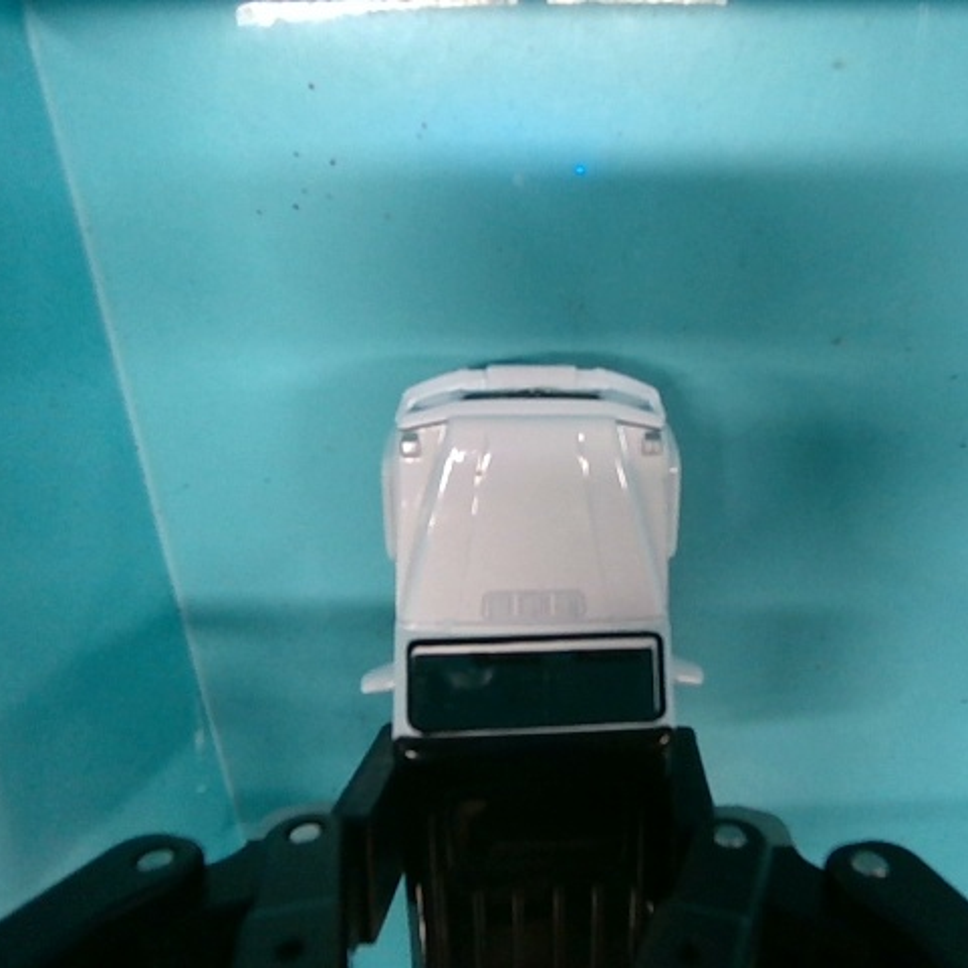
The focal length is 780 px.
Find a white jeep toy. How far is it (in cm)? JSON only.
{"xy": [529, 474], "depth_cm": 12.5}
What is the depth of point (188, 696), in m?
0.18
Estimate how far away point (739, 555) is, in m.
0.18
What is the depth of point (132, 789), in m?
0.17
